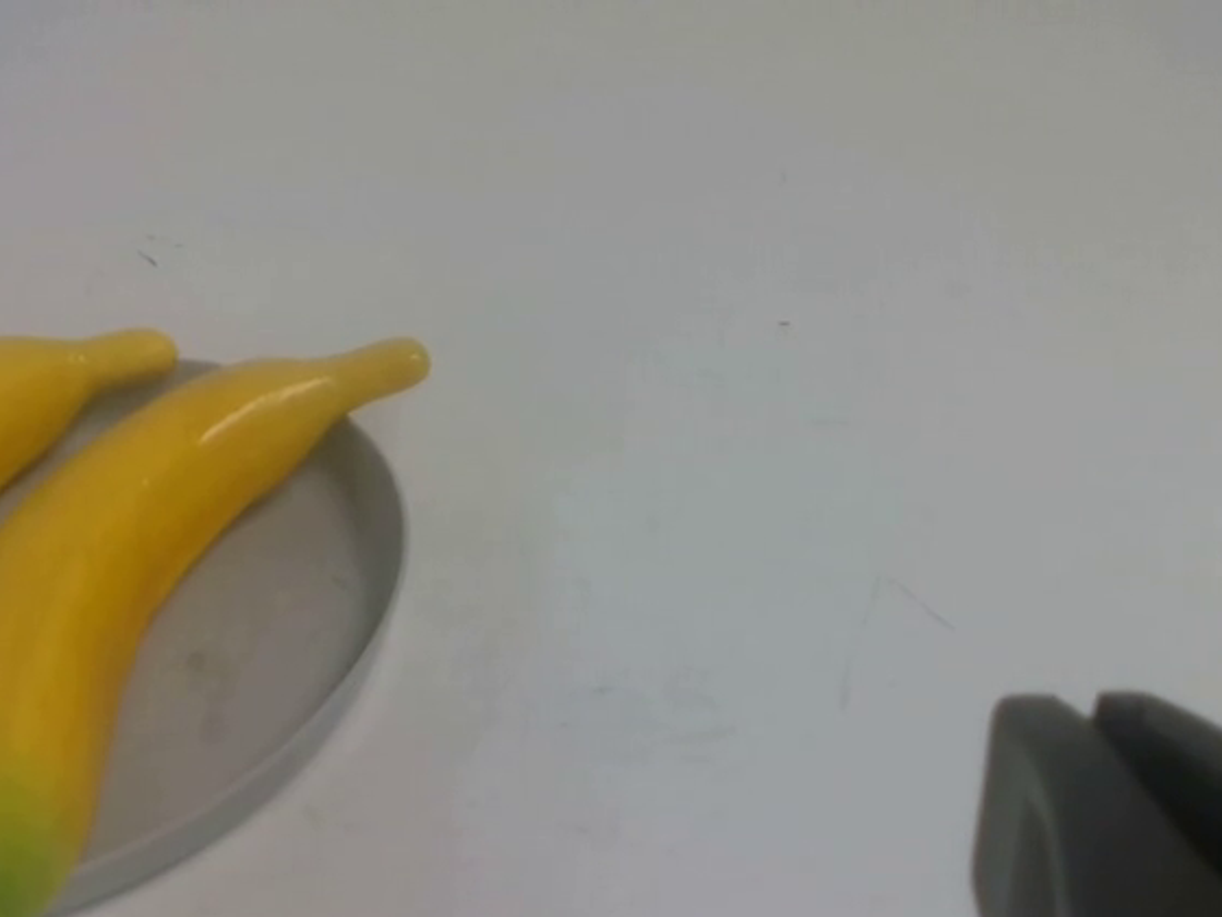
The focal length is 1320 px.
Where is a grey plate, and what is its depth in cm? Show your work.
Pixel: (306, 632)
Edges: (64, 911), (392, 475)
Size in pixels = sqrt((392 - 64)^2 + (911 - 475)^2) = 546 px
True size: about 13.7 cm
Depth = focal length * true size / size in pixels = 1320 * 13.7 / 546 = 33.1 cm
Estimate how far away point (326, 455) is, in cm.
37.3
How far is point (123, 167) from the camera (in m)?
0.54
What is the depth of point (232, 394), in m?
0.35
